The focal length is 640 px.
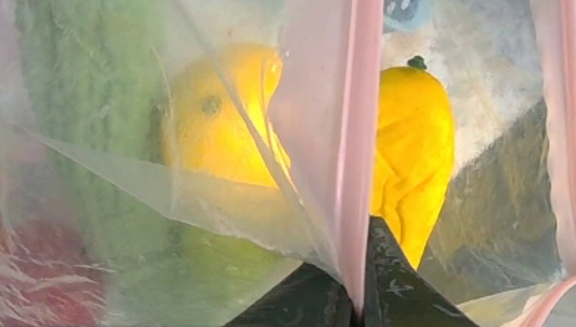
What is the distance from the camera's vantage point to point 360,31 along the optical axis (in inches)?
4.09

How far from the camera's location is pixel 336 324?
8.4 cm

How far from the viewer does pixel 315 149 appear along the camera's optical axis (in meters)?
0.107

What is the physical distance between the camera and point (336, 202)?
0.340 ft

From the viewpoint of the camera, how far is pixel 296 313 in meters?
0.089

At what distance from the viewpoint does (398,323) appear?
84 millimetres

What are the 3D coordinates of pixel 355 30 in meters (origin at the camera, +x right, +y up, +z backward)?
(0.011, 0.022, -0.104)

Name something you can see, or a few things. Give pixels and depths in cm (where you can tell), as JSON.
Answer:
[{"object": "zipper", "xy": [367, 9], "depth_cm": 10.4}, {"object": "lemon", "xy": [212, 127]}]

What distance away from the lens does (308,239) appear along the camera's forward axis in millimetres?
111

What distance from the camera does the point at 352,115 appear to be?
0.341 ft
